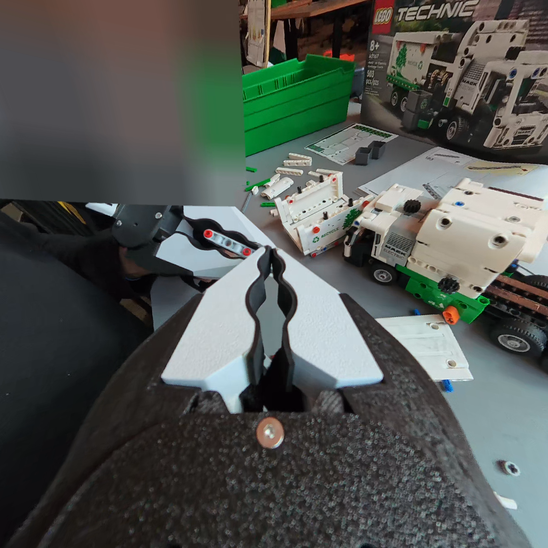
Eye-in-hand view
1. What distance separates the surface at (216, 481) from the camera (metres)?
0.043 metres.
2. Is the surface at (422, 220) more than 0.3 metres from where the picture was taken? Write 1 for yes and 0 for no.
0
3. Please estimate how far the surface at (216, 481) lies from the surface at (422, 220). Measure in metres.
0.226 metres.
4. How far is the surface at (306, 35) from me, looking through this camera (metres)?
4.575 metres.
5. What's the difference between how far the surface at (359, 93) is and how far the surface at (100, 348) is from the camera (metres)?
0.384 metres.
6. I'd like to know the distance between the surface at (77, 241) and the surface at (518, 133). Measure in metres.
0.588 metres.
